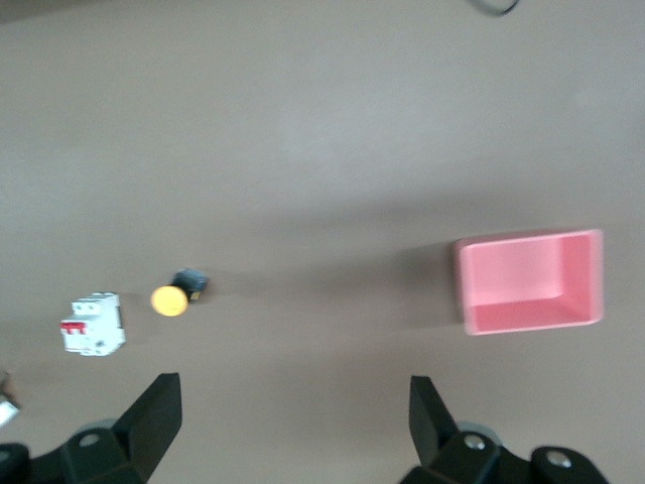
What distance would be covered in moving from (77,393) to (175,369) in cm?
17.0

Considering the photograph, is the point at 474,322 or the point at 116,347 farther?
the point at 116,347

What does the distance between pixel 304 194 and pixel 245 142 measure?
0.10 metres

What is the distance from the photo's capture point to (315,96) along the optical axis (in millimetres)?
484

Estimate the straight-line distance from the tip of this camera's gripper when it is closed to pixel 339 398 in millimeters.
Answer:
431

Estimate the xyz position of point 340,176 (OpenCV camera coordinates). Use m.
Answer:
(0.019, -0.085, 0.502)

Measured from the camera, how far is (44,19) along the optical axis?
494 mm

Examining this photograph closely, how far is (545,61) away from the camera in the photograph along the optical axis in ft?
1.49

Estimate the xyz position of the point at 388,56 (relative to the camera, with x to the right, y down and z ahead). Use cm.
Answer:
(7.7, -22.5, 46.9)

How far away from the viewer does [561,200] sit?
0.48 m

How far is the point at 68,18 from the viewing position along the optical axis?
1.611 feet

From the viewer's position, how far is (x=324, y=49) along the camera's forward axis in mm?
473

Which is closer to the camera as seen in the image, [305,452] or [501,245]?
[501,245]

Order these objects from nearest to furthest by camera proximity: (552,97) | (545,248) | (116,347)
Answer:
1. (552,97)
2. (545,248)
3. (116,347)

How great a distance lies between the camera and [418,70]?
469 mm

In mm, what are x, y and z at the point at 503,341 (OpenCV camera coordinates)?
(241, 132, 525)

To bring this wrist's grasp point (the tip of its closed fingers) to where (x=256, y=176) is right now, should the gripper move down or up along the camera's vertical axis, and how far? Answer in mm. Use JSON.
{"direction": "up", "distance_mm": 147}

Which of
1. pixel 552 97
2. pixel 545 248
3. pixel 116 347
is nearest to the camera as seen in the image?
pixel 552 97

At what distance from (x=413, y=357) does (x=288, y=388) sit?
18.5cm

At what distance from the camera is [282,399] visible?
22.40 inches

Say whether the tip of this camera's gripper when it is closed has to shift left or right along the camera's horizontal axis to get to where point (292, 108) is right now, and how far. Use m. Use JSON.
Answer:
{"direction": "left", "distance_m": 0.030}

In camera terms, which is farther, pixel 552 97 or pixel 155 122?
pixel 155 122

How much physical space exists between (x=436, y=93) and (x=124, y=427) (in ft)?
1.55

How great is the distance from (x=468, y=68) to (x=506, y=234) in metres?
0.21

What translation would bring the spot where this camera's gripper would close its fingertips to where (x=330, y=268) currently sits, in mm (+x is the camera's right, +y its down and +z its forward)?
(17, -26, 362)

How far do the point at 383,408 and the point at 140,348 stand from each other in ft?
1.20

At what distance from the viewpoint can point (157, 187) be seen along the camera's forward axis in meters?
0.52
